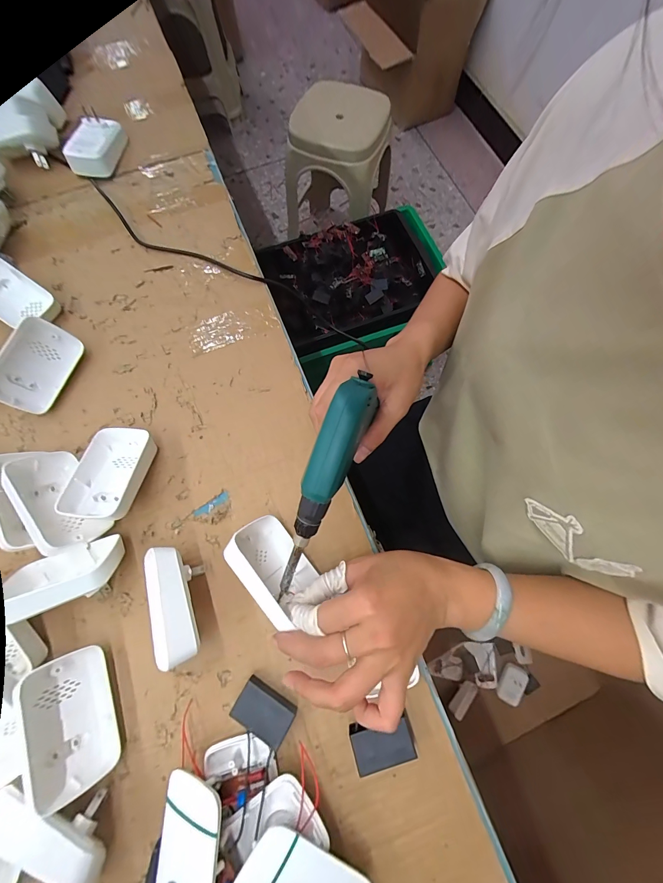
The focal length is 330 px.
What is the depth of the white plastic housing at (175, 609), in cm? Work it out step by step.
Opposite edges: (161, 547), (174, 669)
Physical span ≈ 10.8 cm
Span in the image = √((174 - 161)² + (669 - 547)²) = 123 px
Depth = focal length · physical span / span in the image = 330 · 10.8 / 123 = 29.0 cm
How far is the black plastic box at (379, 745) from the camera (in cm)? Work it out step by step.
Opposite edges: (352, 751), (413, 736)
Physical span ≈ 5.2 cm
Span in the image = √((413 - 352)² + (751 - 736)²) = 63 px
Depth = focal length · physical span / span in the image = 330 · 5.2 / 63 = 27.2 cm
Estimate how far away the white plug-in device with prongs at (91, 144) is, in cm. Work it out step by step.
Opposite edges: (62, 148), (126, 148)
Physical span ≈ 8.9 cm
Span in the image = 126 - 62 = 64 px
Depth = focal length · physical span / span in the image = 330 · 8.9 / 64 = 45.9 cm
